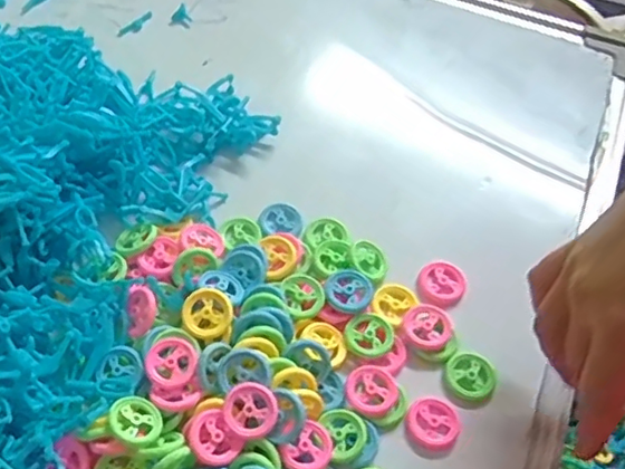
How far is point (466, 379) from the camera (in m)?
0.385
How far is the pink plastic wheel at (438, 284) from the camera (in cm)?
42.1
